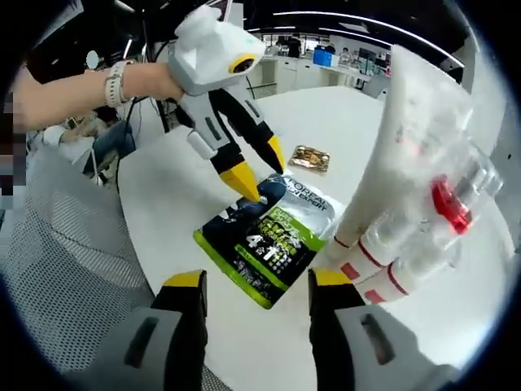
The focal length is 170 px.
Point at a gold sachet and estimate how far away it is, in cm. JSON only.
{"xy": [308, 155], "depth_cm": 27.6}
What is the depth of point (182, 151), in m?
0.30
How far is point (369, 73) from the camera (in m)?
3.09
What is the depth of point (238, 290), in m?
0.14
